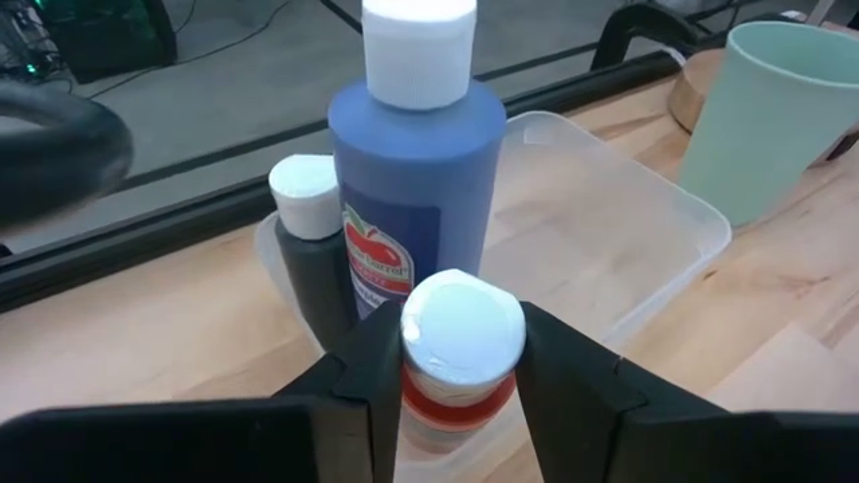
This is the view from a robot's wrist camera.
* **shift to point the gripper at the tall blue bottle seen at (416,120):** left 14 millimetres and up 48 millimetres
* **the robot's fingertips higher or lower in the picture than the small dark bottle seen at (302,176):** lower
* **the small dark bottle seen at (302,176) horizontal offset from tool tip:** left 56 millimetres
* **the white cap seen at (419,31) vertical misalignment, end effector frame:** up 67 millimetres
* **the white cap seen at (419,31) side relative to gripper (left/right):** left
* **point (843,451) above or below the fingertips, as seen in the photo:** below
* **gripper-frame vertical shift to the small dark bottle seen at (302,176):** up 26 millimetres
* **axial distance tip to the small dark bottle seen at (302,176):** 56 millimetres
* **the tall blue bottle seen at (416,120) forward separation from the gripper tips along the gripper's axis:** 13 millimetres
